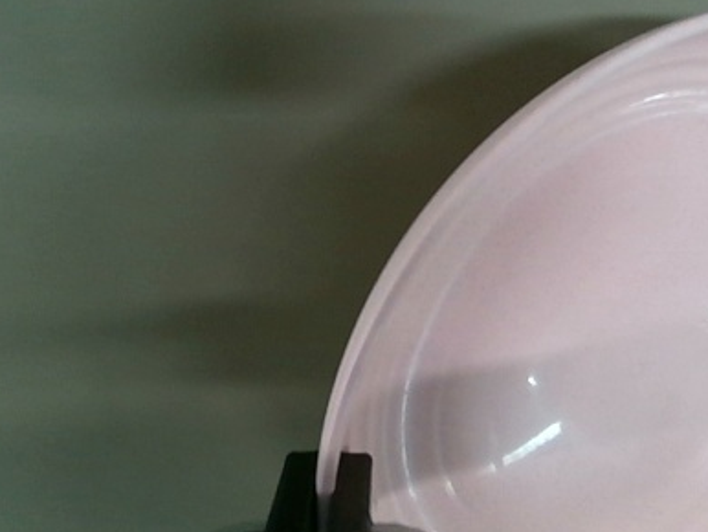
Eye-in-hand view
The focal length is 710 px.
pixel <547, 382> range from camera ... 8.1 inches
pink plate pixel ... <659, 329>
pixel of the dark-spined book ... not in the image
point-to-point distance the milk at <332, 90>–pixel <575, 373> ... not in frame
pixel <101, 210> distance from lens ... 8.0 inches
